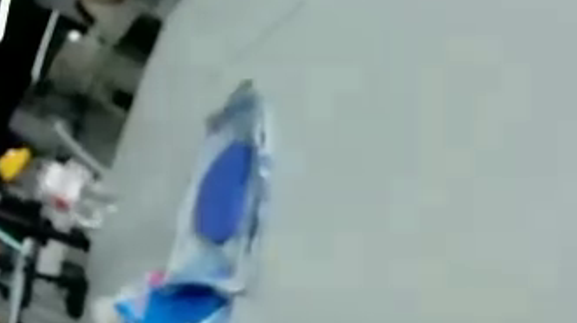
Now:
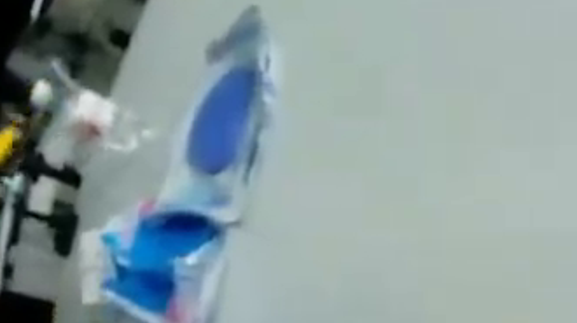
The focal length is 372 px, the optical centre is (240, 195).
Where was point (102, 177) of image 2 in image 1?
[110, 243]
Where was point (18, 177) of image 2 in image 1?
[27, 241]
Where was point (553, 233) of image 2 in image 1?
[532, 286]
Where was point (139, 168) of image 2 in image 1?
[146, 237]
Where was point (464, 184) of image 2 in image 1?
[448, 248]
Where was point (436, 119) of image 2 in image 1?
[421, 187]
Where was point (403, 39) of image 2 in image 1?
[388, 109]
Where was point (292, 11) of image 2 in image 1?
[285, 81]
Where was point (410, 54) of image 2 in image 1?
[395, 124]
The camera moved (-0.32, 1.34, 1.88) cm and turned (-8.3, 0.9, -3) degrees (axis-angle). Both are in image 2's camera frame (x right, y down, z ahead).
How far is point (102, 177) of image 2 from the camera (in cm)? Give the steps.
Same point in image 1: (110, 243)
Lens distortion: too large to triangulate
Depth ≈ 65.3 cm
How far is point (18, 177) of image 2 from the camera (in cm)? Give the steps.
Same point in image 1: (27, 241)
Lens distortion: too large to triangulate
Depth ≈ 69.8 cm
